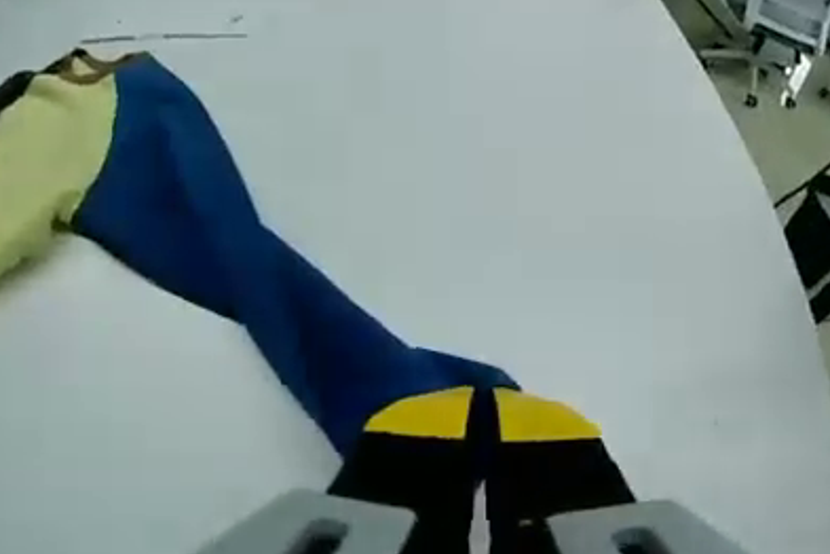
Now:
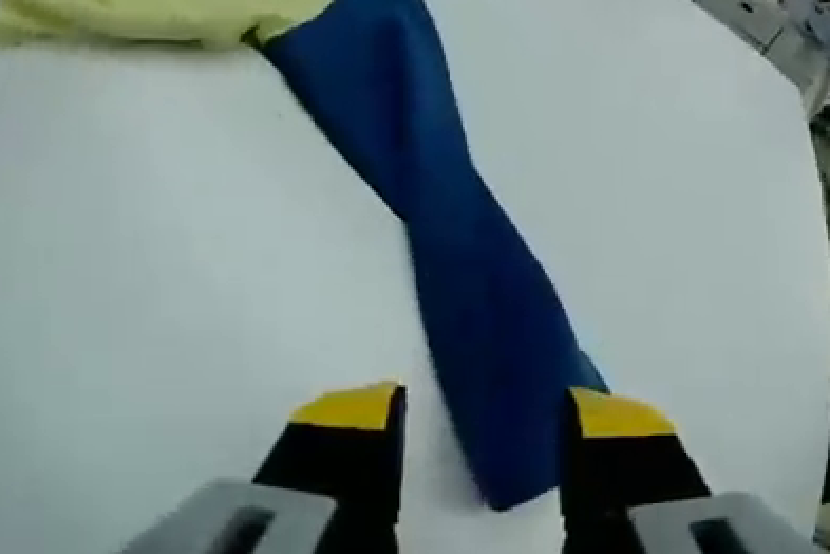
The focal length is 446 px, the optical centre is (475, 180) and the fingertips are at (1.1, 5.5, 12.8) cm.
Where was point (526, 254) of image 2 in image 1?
[333, 292]
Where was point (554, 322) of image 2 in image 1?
[378, 339]
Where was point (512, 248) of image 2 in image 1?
[318, 293]
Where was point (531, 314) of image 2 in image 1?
[353, 343]
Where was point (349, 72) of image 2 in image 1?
[143, 206]
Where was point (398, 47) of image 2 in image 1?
[168, 155]
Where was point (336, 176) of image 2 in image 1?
[173, 313]
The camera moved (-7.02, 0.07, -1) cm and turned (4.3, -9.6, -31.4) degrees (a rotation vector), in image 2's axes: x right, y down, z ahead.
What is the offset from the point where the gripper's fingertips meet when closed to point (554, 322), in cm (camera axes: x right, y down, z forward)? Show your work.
Same point in image 1: (378, 339)
Lens distortion: small
Corrected for the turn = (378, 339) rotated by (-4.3, 9.6, 31.4) degrees = (373, 315)
Shift in x = 373 - 554 = -181 px
Pixels from centre = 373 - 475 = -102 px
Depth = (focal length × move right - pixels from centre × move ahead) / shift = (446 × (-7.02) - (-102) × (-1)) / (-181) = (-3130.92 - 102) / (-181) = -3232.92 / (-181) = 17.9 cm
Right of the camera ≈ 3.3 cm
Down from the camera ≈ 5.9 cm
From the fingertips = (right, down, depth) - fingertips = (3.3, 5.9, 17.9) - (1.1, 5.5, 12.8) = (2.2, 0.4, 5.1) cm
Is that point where the fingertips would close? no
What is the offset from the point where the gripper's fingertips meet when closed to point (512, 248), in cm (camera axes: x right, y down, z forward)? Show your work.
Same point in image 1: (318, 293)
Lens distortion: small
Corrected for the turn = (318, 293) rotated by (-4.3, 9.6, 31.4) degrees = (351, 245)
Shift in x = 351 - 512 = -161 px
Pixels from centre = 351 - 475 = -124 px
Depth = (focal length × move right - pixels from centre × move ahead) / shift = (446 × (-7.02) - (-124) × (-1)) / (-161) = (-3130.92 - 124) / (-161) = -3254.92 / (-161) = 20.2 cm
Right of the camera = (x - centre x) × depth / focal length = (512 - 475) × 20.2 / 446 = 1.7 cm
Down from the camera = (y - centre y) × depth / focal length = (248 - 180) × 20.2 / 446 = 3.1 cm
From the fingertips = (right, down, depth) - fingertips = (1.7, 3.1, 20.2) - (1.1, 5.5, 12.8) = (0.6, -2.4, 7.4) cm
Is that point where the fingertips would close? no
